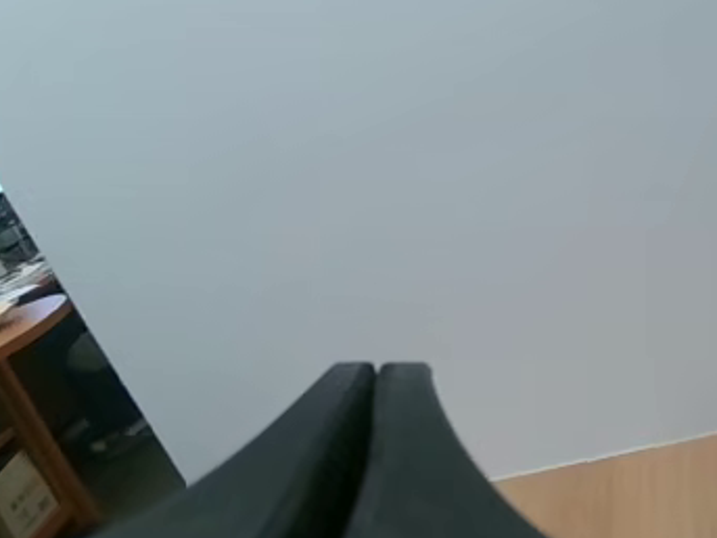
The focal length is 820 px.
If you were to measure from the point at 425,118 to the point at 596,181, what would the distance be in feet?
0.37

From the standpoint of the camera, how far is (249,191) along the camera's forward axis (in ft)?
1.85

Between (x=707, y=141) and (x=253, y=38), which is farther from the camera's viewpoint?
(x=253, y=38)

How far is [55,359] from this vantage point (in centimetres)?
301.3

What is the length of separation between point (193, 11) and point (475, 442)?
354 millimetres

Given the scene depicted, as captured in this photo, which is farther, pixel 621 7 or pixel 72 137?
pixel 72 137

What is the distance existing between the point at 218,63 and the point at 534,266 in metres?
0.24

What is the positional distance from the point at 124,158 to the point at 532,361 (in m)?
0.31

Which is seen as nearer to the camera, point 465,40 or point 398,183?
point 465,40

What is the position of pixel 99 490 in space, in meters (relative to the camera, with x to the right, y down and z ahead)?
(-0.847, 0.728, 2.910)

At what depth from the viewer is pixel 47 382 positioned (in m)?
3.03

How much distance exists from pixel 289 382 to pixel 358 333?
0.07 meters

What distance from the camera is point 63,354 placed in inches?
118.17

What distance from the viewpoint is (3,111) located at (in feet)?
1.94

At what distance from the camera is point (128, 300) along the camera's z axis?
640 millimetres

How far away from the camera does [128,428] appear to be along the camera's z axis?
3.13m

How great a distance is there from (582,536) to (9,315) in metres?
1.97

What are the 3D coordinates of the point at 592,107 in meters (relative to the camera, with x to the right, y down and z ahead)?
(0.138, -0.095, 0.464)

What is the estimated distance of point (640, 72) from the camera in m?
0.45

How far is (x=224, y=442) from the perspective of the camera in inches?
26.72

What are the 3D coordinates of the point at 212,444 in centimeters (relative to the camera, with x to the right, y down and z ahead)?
(-11.4, 13.8, 68.5)

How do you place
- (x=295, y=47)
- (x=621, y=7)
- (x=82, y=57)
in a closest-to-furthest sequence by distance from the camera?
(x=621, y=7)
(x=295, y=47)
(x=82, y=57)

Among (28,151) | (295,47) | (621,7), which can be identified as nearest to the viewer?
(621,7)
